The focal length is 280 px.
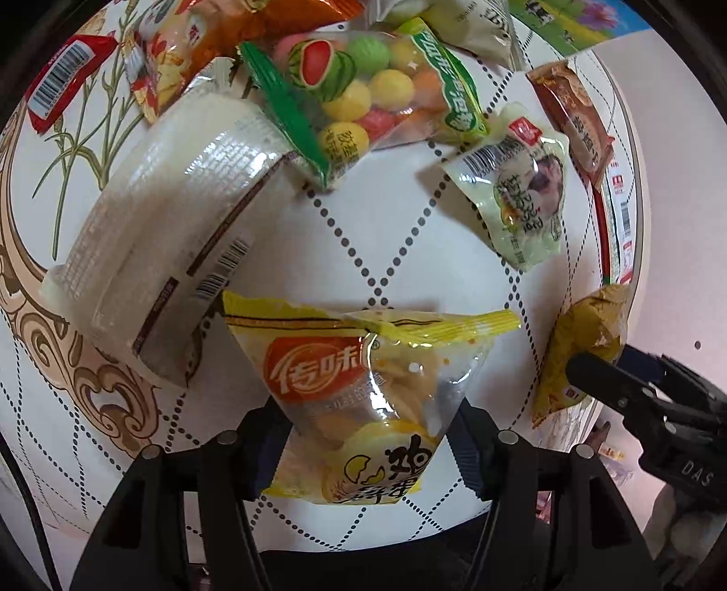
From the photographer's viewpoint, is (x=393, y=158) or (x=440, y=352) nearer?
(x=440, y=352)

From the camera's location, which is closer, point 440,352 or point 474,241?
point 440,352

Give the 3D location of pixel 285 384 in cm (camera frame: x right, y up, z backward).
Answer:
(-2.3, -2.2, -7.8)

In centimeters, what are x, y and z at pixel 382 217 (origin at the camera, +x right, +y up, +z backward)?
(0.8, 3.9, -11.7)

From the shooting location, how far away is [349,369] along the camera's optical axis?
0.076 metres

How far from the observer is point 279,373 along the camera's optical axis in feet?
0.254

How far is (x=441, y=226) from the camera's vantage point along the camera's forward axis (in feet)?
0.423

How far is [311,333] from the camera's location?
7.6 centimetres

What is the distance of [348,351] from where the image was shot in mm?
75

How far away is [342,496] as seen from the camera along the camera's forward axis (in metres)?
0.083

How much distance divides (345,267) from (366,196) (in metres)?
0.032

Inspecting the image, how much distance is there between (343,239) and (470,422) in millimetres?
86

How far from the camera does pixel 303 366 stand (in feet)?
0.251

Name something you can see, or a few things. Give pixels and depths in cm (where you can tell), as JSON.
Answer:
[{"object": "egg-biscuit bag", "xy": [364, 377], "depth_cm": 7.6}, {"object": "counter", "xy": [386, 227], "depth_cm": 11.9}, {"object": "white pack", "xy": [168, 236]}]

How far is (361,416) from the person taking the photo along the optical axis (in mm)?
78

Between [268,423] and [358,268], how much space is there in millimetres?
71

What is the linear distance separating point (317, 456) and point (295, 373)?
0.032 meters

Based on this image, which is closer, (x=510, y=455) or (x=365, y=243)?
(x=510, y=455)
